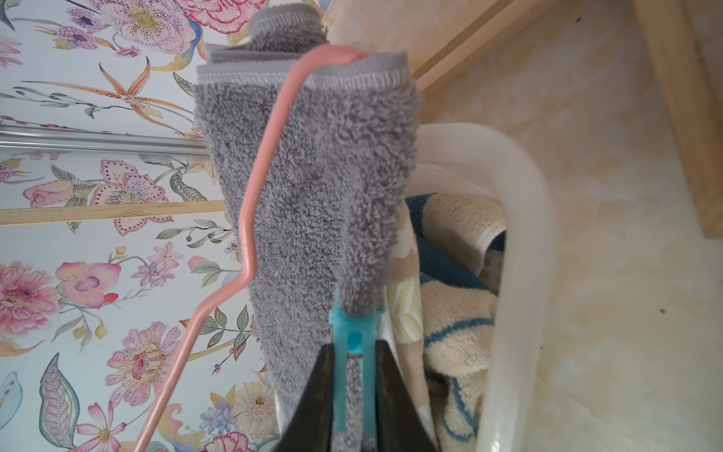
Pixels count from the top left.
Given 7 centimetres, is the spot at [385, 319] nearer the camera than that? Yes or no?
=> no
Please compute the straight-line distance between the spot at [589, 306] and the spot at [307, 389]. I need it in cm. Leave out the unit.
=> 16.7
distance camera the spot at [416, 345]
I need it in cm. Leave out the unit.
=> 12.3
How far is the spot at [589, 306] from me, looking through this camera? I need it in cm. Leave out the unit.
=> 14.6
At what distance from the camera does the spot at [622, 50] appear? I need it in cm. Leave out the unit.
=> 12.8
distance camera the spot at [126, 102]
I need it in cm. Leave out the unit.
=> 47.9
